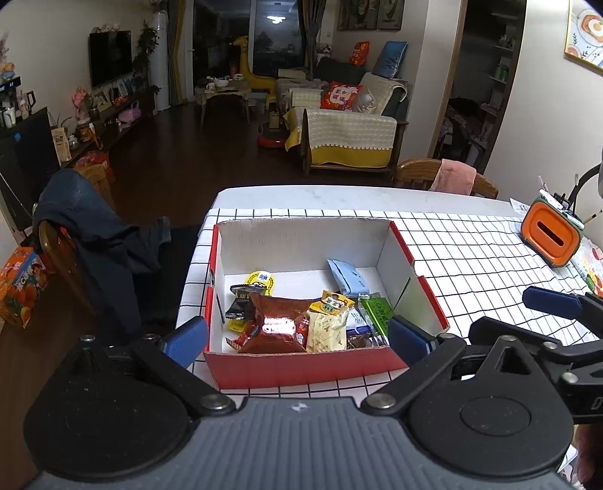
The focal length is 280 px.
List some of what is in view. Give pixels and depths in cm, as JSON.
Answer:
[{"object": "checked tablecloth", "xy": [470, 264], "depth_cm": 52.7}, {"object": "red box", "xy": [302, 368], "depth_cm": 28.7}]

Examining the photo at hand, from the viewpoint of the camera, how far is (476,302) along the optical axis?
448 millimetres

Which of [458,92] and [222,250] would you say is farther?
[458,92]

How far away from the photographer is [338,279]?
0.430 m

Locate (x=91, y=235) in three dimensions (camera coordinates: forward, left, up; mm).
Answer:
(610, 555, 46)

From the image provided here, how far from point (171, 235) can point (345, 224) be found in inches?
28.49

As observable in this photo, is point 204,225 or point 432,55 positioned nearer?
point 204,225

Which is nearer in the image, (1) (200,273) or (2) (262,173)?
(1) (200,273)

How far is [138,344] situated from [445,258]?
578 millimetres

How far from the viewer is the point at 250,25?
3.408 metres

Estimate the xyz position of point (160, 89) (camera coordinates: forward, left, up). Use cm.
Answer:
(345.6, 213.7, 251.9)

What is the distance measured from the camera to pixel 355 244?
17.78 inches

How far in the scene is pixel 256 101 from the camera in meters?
3.790

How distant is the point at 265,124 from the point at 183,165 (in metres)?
1.048

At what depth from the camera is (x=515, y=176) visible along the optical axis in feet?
3.351

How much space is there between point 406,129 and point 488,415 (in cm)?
238.3

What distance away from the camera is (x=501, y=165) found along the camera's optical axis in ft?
3.630

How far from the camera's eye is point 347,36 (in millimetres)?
2967
